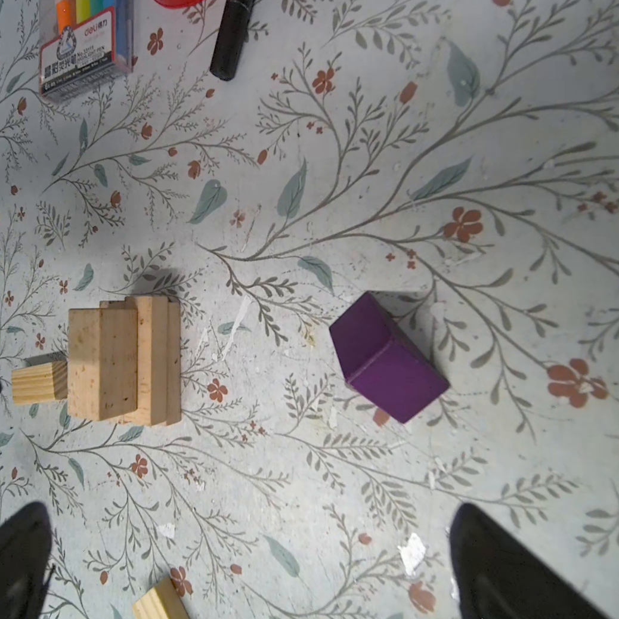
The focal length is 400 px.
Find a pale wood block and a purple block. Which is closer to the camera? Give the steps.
Pale wood block: pixel (102, 330), depth: about 22.9 cm
Purple block: pixel (385, 365), depth: about 17.8 cm
Compare the depths: 17.8 < 22.9
Closer to the camera: purple block
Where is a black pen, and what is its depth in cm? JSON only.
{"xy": [218, 67], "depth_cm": 24.5}
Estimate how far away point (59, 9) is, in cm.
32.4
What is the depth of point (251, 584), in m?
0.24
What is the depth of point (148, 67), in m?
0.29
